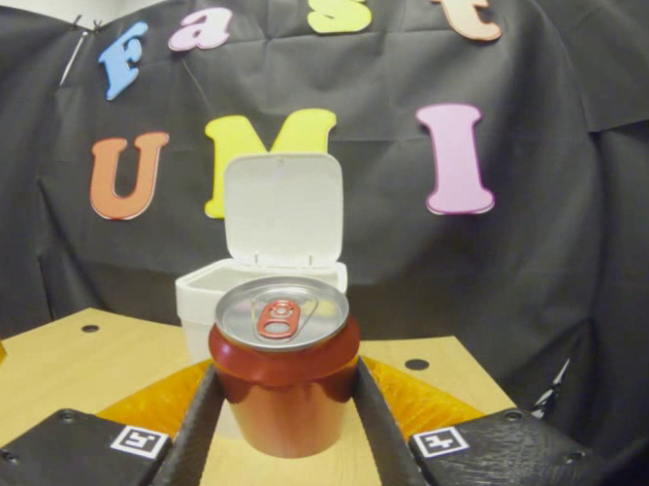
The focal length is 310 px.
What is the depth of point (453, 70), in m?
0.628
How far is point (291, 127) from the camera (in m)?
0.754
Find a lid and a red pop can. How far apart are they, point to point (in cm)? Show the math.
Lid: at (283, 184), depth ~ 48.5 cm
Red pop can: at (283, 338), depth ~ 10.3 cm
Offset across the image ~ 12.1 cm
Depth offset = 48.5 - 10.3 = 38.2 cm
Distance = sqrt(offset across the image**2 + depth offset**2) = sqrt(12.1**2 + 38.2**2) = 40.1 cm
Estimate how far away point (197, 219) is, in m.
0.815
